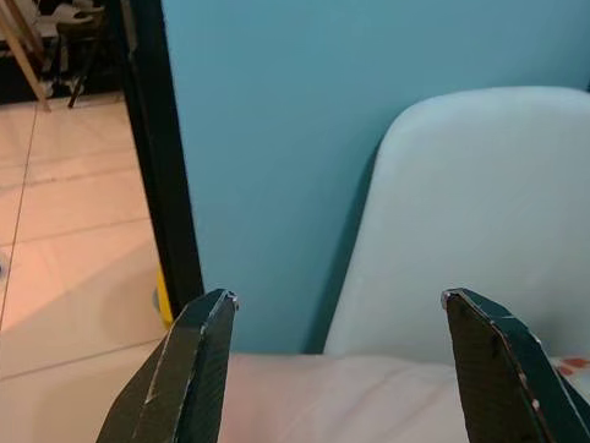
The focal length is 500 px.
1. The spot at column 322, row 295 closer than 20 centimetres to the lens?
No
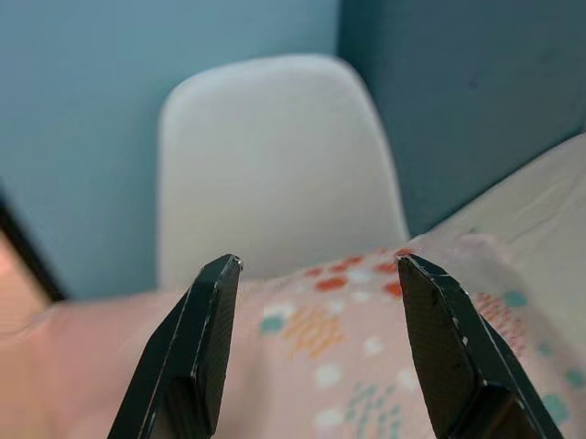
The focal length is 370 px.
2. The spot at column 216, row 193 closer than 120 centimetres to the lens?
Yes
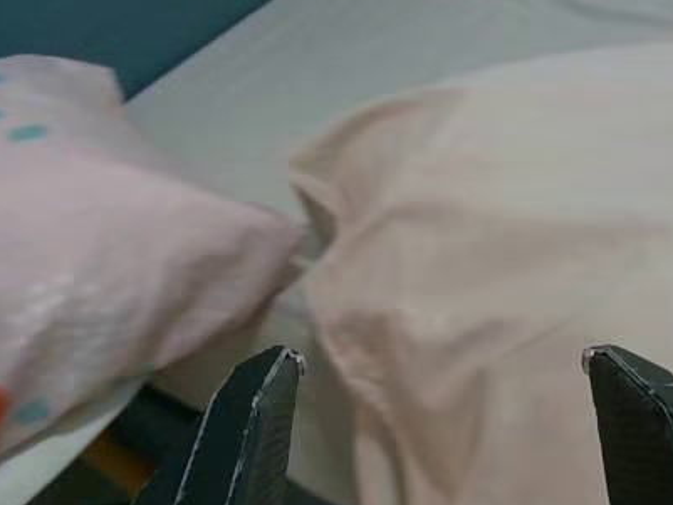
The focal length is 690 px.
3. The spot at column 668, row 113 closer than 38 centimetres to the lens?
Yes
